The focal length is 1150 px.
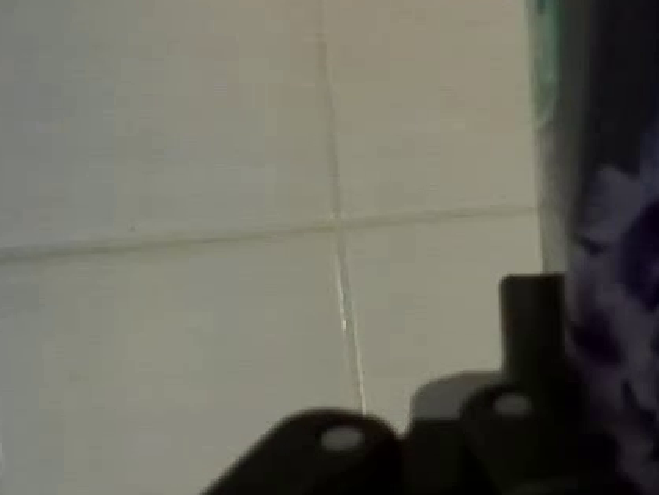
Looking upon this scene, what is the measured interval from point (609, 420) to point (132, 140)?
18.9cm

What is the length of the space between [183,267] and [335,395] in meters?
0.064

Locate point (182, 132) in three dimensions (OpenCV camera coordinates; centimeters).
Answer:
(-3.8, -3.0, 30.6)

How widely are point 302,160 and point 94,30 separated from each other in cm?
7.2

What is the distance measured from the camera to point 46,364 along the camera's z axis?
278mm

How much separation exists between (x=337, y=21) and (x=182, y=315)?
0.336 ft

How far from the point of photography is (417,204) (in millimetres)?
364

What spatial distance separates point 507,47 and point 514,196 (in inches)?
2.07

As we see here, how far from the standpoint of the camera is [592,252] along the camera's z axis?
0.130m

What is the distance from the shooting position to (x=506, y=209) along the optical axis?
395 mm

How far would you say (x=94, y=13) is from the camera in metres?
0.290

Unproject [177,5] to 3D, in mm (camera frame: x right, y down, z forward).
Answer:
(-39, -64, 306)

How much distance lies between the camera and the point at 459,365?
37.6 centimetres

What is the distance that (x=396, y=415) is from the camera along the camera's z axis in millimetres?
354

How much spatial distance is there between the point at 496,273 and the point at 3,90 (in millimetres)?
181

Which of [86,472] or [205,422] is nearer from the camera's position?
[86,472]

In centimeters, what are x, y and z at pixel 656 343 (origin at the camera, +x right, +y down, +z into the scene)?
(3.7, 1.1, 12.6)

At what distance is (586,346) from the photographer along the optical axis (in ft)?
0.437

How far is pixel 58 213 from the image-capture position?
281mm
